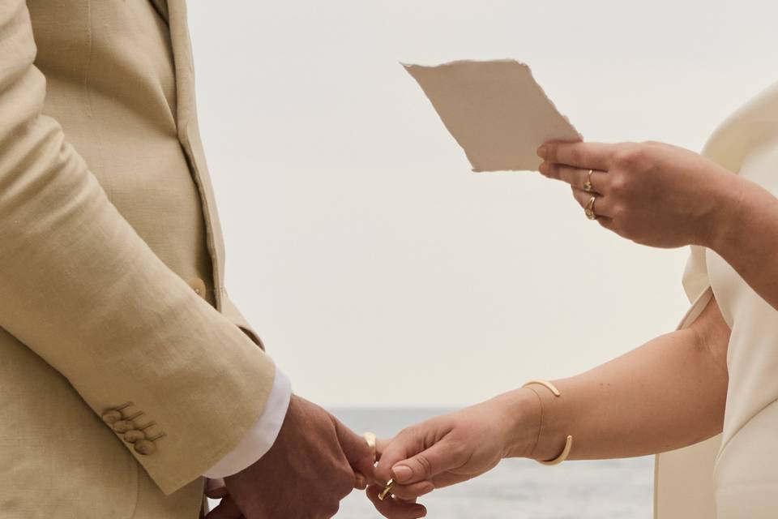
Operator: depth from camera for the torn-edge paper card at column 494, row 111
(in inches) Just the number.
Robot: 46.4
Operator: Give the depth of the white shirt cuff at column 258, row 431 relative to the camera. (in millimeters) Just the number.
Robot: 1054
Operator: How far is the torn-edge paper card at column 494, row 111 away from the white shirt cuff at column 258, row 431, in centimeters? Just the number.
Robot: 30.6
